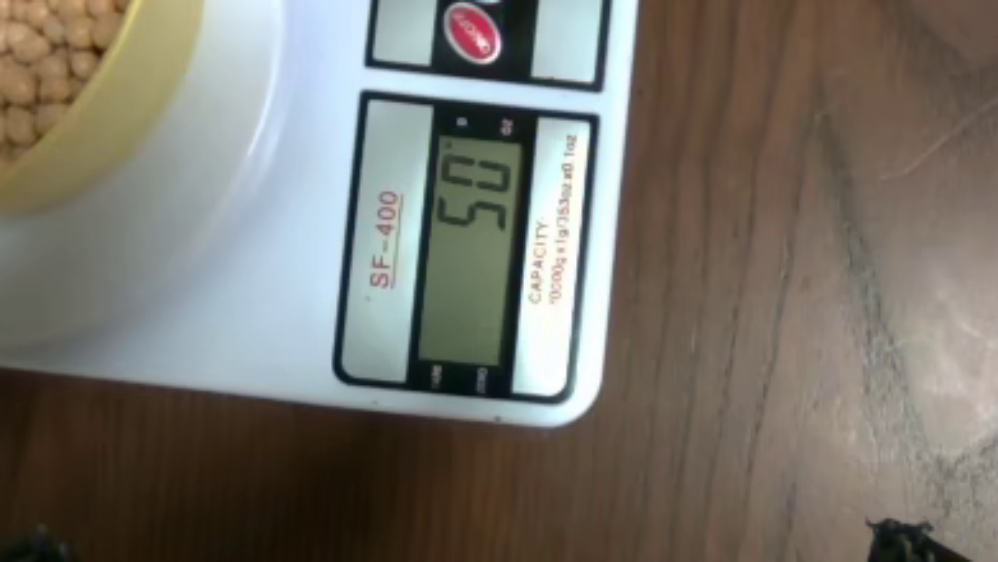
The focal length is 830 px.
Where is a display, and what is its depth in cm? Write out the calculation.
Position in the image: (481, 164)
Edge pixels: (459, 361), (483, 140)
Apparent size = sqrt((483 - 459)^2 + (361 - 140)^2) = 222 px
Actual size ≈ 5.2 cm
Depth = focal length * actual size / apparent size = 830 * 5.2 / 222 = 19.4 cm
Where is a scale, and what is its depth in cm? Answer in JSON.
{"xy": [338, 251], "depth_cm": 19.5}
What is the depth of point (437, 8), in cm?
19.9
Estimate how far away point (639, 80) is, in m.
0.210
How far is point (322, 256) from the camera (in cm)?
19.5
